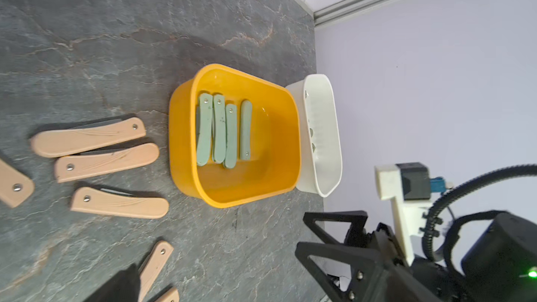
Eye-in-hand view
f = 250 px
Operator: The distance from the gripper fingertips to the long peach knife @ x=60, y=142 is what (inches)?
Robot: 8.8 in
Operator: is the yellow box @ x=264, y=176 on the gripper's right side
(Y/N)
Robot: Y
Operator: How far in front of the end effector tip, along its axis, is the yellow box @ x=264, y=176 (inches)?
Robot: 12.2 in
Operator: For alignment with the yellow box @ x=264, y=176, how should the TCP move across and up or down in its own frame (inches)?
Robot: right 0.8 in; down 6.5 in
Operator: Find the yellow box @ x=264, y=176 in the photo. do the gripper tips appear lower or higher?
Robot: lower
